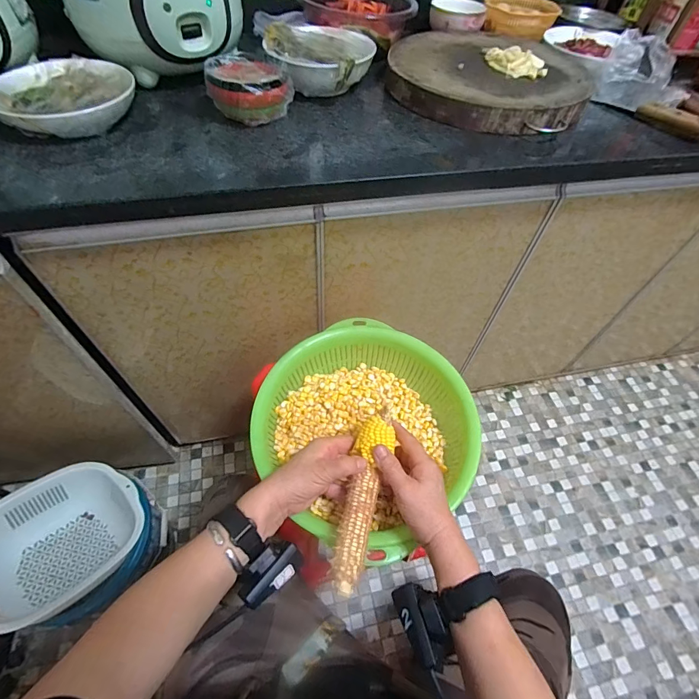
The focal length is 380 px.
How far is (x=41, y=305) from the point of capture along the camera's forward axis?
0.545m

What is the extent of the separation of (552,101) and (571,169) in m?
0.120

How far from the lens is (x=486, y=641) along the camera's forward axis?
33.8cm

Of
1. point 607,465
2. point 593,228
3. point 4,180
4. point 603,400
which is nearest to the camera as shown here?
point 4,180

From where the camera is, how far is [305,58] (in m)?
0.586

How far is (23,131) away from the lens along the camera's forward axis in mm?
498

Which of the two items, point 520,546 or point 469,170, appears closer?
point 469,170

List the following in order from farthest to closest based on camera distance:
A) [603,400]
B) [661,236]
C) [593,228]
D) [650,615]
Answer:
[603,400] > [650,615] > [661,236] > [593,228]

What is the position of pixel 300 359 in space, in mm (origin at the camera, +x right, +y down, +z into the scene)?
(-77, 16, 589)

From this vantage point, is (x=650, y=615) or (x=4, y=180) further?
(x=650, y=615)

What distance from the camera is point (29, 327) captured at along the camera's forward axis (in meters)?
0.568

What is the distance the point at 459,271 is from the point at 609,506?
833mm

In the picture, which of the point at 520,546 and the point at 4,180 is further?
the point at 520,546

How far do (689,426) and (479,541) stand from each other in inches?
31.82

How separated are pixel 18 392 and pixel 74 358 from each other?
0.556ft

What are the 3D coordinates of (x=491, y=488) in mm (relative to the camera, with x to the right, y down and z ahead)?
(394, 386, 1051)

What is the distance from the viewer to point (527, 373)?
1.241 metres

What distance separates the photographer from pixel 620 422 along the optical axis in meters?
1.201

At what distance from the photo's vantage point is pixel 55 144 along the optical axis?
1.650 ft

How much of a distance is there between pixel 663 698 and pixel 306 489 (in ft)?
3.328

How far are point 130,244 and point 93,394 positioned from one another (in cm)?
36.1

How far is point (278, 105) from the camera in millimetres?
546

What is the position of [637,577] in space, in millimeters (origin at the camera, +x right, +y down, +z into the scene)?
(717, 569, 943)
